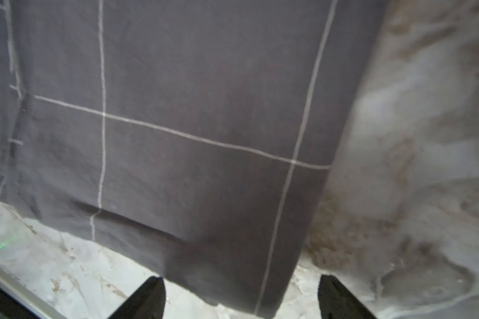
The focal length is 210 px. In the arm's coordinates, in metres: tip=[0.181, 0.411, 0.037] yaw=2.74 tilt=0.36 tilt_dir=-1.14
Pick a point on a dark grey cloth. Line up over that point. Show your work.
Dark grey cloth: at (147, 122)
Spot straight below the gripper: (253, 260)
Gap right in the image ≈ -0.042 m
Gap up in the image ≈ 0.069 m
Image right, in the arm's axes = (cos(yaw), sin(yaw)) = (cos(2.74), sin(2.74)) = (-0.920, 0.391)
Image up, in the arm's axes = (-sin(yaw), cos(yaw)) = (-0.391, -0.920)
Move = gap right × image right + gap up × image up = -0.042 × (-0.920, 0.391) + 0.069 × (-0.391, -0.920) = (0.012, -0.080) m
Goal = tip + move = (0.181, 0.411) + (0.012, -0.080) = (0.193, 0.331) m
Distance to move = √(0.012² + (-0.080)²) = 0.081 m
Lined up before the move (within 0.02 m)? 0.081 ≥ 0.02, so no
